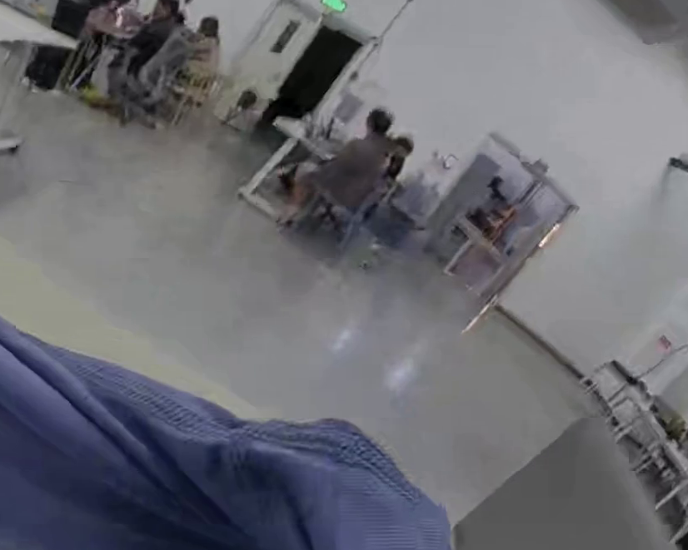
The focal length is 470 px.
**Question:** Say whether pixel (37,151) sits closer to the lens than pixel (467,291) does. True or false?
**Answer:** true

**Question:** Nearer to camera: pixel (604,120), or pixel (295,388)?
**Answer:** Pixel (295,388), by the look of it.

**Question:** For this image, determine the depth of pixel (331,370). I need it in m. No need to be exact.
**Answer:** About 2.6 metres from the camera.

